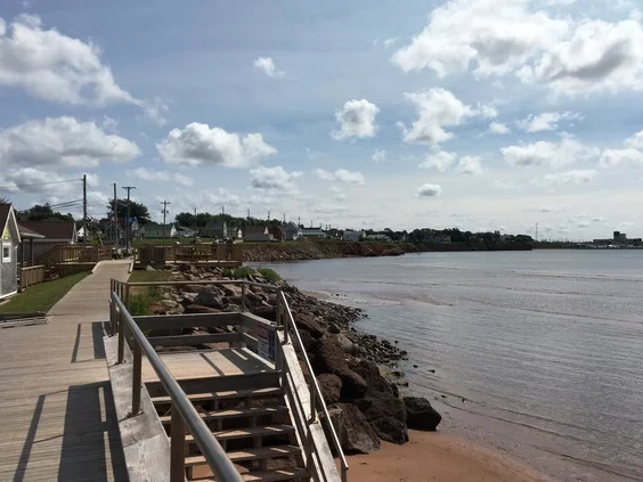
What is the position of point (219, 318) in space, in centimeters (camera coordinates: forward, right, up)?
(1023, -176, -135)

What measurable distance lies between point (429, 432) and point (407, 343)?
1192 cm

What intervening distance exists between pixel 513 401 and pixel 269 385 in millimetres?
10175

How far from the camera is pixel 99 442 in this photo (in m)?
5.55

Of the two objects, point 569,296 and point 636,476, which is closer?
point 636,476

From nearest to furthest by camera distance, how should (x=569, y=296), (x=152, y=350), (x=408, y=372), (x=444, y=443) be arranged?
(x=152, y=350) < (x=444, y=443) < (x=408, y=372) < (x=569, y=296)

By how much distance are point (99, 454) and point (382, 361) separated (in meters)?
16.3

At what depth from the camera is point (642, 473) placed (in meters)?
11.2

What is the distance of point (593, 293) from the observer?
50179 millimetres

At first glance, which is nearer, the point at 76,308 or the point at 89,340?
the point at 89,340

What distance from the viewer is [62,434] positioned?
5.76 meters

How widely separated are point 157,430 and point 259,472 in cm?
243

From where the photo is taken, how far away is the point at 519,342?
25115 millimetres

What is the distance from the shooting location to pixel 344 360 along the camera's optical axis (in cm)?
1346

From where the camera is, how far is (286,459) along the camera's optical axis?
8.46 meters

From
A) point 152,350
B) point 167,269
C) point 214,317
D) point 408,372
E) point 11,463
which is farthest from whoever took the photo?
point 167,269

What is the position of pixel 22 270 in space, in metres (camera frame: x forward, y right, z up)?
(28.96, -14.46, -1.45)

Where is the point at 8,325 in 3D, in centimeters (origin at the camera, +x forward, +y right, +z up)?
(1349, -705, -191)

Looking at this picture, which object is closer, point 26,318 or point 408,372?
point 26,318

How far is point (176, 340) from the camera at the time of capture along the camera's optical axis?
10.9 metres

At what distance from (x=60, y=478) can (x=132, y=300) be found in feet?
37.3

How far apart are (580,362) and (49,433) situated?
19634mm

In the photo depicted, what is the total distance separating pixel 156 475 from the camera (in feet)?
13.0
